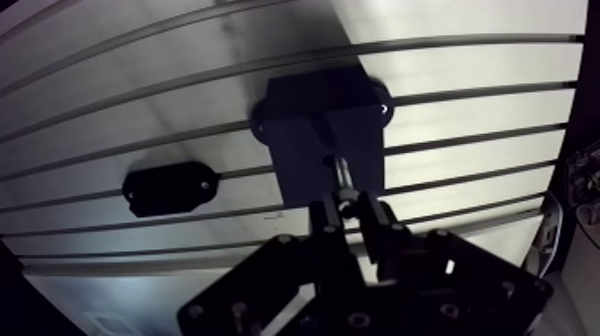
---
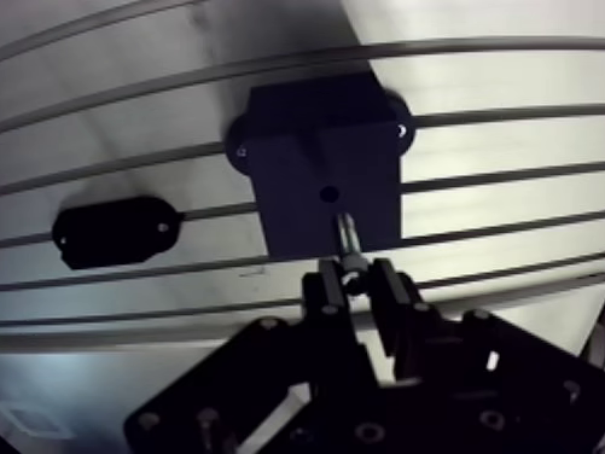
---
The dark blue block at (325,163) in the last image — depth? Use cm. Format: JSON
{"answer_cm": 22.2}
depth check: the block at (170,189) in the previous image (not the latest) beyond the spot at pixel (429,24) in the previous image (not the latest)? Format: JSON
{"answer": true}
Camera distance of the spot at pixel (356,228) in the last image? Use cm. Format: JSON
{"answer_cm": 24.7}
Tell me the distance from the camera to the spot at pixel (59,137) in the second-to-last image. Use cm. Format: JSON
{"answer_cm": 29.1}
